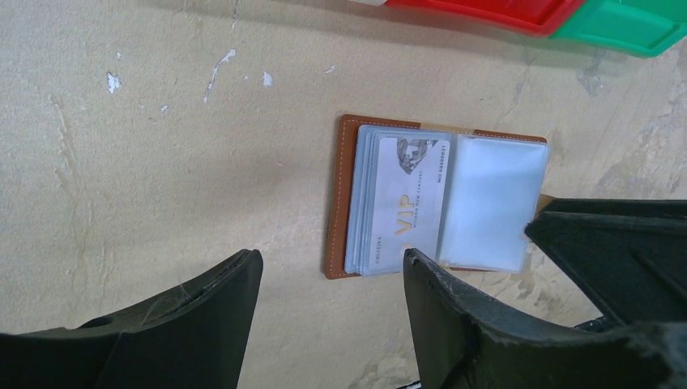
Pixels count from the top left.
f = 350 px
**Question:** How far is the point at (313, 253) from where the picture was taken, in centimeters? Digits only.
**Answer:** 22.0

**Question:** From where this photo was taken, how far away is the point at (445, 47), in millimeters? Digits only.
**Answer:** 226

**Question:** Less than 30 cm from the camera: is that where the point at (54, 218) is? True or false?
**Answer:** True.

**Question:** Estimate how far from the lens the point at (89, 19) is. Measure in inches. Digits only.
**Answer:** 5.9

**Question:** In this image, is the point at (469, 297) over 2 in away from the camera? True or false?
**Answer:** True.

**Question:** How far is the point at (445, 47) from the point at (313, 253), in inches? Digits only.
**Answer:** 6.2

